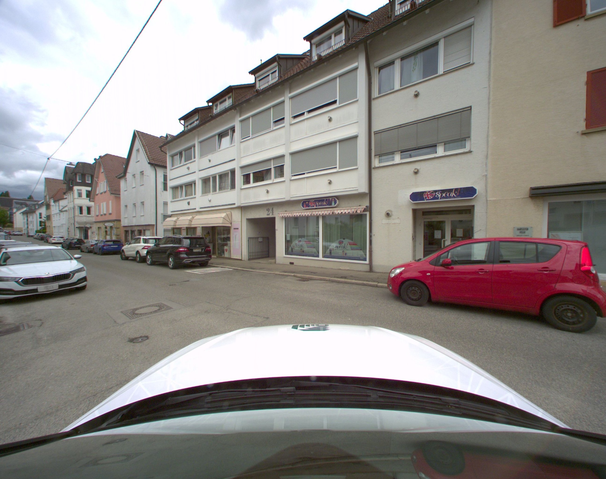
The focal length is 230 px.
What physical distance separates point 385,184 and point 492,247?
5.14 meters

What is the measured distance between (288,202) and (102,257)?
60.7 ft

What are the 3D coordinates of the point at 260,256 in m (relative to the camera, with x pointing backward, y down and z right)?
(-15.22, 1.21, -3.11)

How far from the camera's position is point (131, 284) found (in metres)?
8.19

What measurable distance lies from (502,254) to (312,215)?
757 cm

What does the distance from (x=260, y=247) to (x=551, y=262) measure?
13.5m

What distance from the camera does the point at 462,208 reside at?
28.6 feet

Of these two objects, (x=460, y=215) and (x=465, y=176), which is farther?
(x=460, y=215)

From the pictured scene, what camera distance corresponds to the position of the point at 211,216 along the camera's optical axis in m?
15.3

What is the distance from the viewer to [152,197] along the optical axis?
2312 centimetres

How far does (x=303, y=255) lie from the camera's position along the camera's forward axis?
11.7m

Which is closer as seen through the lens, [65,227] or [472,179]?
[472,179]

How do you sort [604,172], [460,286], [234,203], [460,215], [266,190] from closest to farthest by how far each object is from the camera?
[460,286] → [604,172] → [460,215] → [266,190] → [234,203]

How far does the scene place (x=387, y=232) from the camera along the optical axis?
9105 mm

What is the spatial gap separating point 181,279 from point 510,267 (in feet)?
32.8

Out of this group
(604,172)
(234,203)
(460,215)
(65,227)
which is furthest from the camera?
(65,227)

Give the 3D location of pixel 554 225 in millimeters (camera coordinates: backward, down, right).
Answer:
(-6622, -362, 7231)

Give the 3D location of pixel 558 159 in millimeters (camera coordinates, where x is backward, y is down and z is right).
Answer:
(-6318, -2169, 6997)

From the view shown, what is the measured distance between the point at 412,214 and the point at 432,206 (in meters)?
0.90

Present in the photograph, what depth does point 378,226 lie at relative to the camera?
367 inches

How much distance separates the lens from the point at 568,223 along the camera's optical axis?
648 centimetres

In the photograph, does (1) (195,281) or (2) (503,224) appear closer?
(2) (503,224)

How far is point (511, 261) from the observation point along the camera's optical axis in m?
4.35
